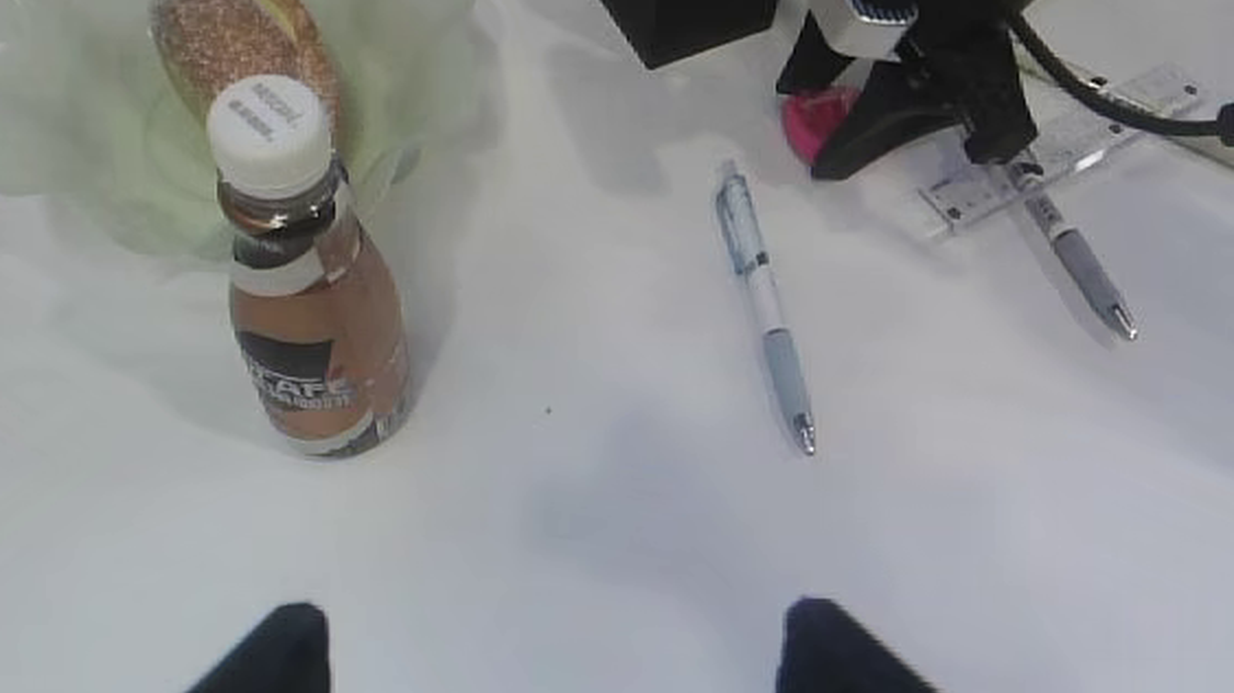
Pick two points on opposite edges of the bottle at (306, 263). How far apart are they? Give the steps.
Actual span: about 4.6 cm
Edge pixels: (231, 292), (368, 241)
Span in the image = sqrt((368 - 231)^2 + (292 - 241)^2) = 146 px
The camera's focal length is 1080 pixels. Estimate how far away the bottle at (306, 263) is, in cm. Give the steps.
Distance = focal length * actual span / span in the image = 1080 * 4.6 / 146 = 34.0 cm
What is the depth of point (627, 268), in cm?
47.3
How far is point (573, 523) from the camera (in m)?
0.415
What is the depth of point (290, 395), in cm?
37.5
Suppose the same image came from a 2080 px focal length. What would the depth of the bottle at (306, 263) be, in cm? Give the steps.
Distance = focal length * actual span / span in the image = 2080 * 4.6 / 146 = 65.5 cm
